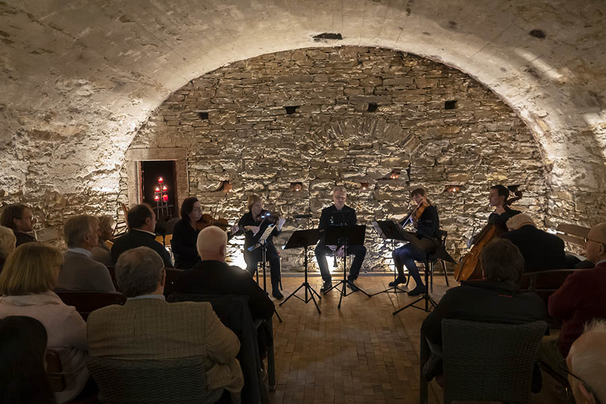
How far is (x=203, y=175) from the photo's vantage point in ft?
23.9

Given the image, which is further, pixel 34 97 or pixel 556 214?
pixel 556 214

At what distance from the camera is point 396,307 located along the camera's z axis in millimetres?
5328

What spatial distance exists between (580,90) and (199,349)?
505 centimetres

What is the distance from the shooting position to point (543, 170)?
6.93 m

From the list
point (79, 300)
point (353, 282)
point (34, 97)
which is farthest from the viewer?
point (353, 282)

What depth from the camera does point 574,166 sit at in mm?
6125

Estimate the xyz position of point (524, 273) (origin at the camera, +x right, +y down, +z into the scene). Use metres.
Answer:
(1.87, 0.61, 3.80)

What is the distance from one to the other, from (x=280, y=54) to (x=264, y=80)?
18.6 inches

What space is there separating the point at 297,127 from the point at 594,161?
4.09 metres

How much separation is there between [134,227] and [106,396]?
2.24 meters

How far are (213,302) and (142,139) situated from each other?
17.6ft

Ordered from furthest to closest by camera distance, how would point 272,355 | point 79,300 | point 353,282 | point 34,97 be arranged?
point 353,282
point 34,97
point 272,355
point 79,300

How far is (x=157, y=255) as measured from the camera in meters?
2.26

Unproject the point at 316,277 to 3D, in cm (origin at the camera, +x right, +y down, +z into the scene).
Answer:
(21, 114, 682)

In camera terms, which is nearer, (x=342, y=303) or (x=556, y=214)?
(x=342, y=303)

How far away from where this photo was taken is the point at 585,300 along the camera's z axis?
2.55 m

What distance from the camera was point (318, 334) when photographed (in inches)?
178

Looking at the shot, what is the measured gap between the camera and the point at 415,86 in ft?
22.9

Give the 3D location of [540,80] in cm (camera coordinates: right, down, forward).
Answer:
(291, -149, 552)

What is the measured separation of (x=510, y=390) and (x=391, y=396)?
106 cm

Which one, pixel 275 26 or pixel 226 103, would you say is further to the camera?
pixel 226 103

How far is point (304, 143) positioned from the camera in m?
7.16
